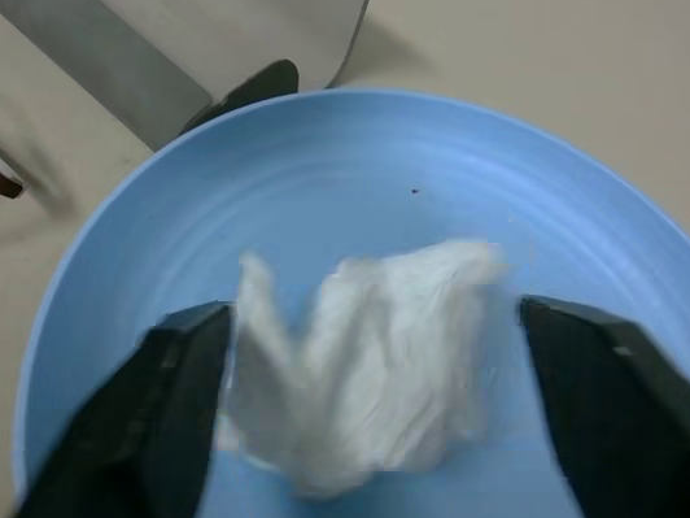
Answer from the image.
### is the camera less than 40 centimeters away from the light blue plate at (335, 173)
yep

### The crumpled white tissue at (361, 368) from the light blue plate at (335, 173), distance? Give it in centimetres. No need to be exact.
7 centimeters

### What distance separates point (121, 269) from point (282, 512)? Give it in centimetres. No need to be exact.
7 centimeters

### Estimate how far from the lens the crumpled white tissue at (361, 368) is. Give it in centimetres. No need to be exact.
11 centimeters

